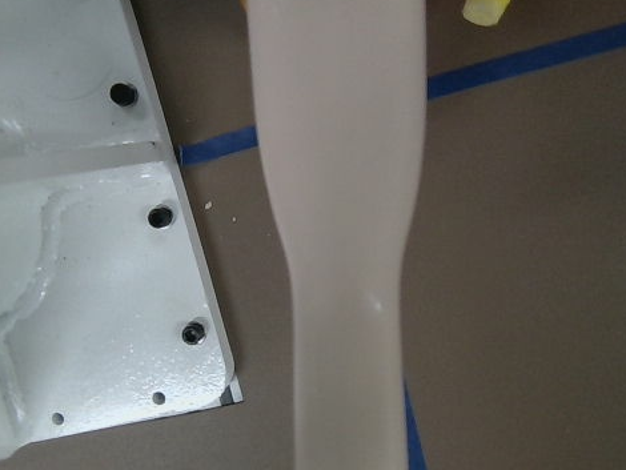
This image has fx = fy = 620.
Query: I need the actual distance from the surface at (x=64, y=11) to the surface at (x=570, y=83), not the on-screen one. Measure in millimeters.
Result: ~237 mm
Query: Measure the straight-line distance from the surface at (x=345, y=55) to the surface at (x=492, y=388). Measure in millimeters.
Result: ~229 mm
Query: Work out whether the surface at (x=345, y=55) or the surface at (x=281, y=413) is the more distant one.
Result: The surface at (x=281, y=413)
Query: Check whether the distance from the camera to the surface at (x=83, y=458) exceeds 680 mm.
Result: No
Query: Find the distance between the surface at (x=83, y=458) and the surface at (x=281, y=413). Measure in millimeters.
Result: ~120 mm
Query: Who is nearer to the camera, the surface at (x=492, y=388) or the surface at (x=292, y=101)?
Result: The surface at (x=292, y=101)
Query: If I'm looking through this camera, how far away is the surface at (x=64, y=11) (millimeters)?
Result: ~296 mm
